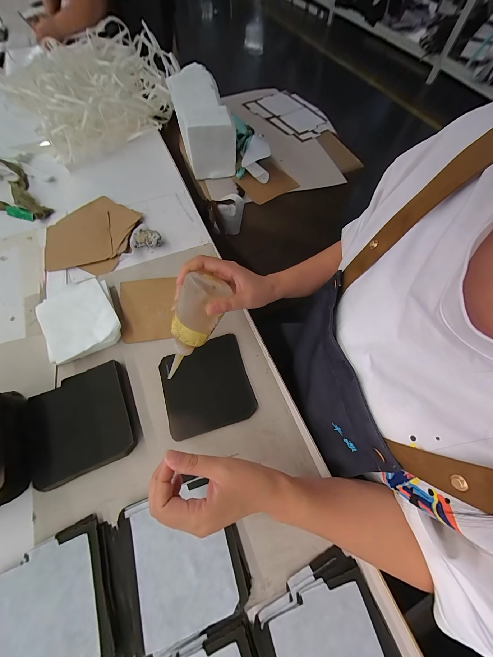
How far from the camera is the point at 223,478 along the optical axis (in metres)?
0.236

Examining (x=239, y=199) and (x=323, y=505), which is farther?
(x=239, y=199)

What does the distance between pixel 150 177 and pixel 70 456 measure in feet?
2.263

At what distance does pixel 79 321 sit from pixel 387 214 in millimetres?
465

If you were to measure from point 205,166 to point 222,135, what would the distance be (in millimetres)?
82

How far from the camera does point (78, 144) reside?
61.1 cm

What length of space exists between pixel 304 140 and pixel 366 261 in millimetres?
668

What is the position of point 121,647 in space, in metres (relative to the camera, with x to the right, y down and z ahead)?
(-0.135, 0.344, 0.258)

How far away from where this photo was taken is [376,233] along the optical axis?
10.37 inches

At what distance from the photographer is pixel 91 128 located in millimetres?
595

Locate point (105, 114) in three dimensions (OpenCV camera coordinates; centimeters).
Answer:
(-35.1, -53.2, 59.1)

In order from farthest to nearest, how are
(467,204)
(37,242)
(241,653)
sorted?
(37,242) > (241,653) > (467,204)

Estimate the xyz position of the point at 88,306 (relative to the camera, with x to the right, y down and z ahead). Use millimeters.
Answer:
(-272, -37, 408)

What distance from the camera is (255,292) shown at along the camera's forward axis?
1.103 feet

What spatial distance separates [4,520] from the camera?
0.306 m

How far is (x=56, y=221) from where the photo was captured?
0.509 meters

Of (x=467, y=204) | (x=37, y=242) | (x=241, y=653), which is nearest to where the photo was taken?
(x=467, y=204)

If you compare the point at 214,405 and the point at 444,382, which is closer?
the point at 444,382

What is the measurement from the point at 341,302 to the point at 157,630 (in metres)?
0.420

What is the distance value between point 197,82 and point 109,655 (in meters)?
0.976

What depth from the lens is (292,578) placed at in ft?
0.928

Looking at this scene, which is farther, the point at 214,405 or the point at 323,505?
the point at 214,405

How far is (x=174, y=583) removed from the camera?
0.901ft
